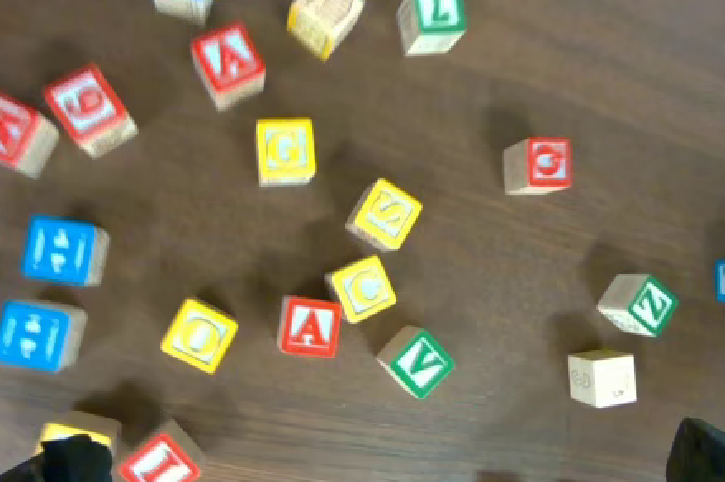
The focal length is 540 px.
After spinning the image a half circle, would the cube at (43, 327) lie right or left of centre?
right
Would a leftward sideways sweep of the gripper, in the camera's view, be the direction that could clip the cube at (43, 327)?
yes
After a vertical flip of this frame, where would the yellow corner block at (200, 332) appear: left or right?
left
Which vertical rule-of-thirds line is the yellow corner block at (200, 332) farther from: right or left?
right
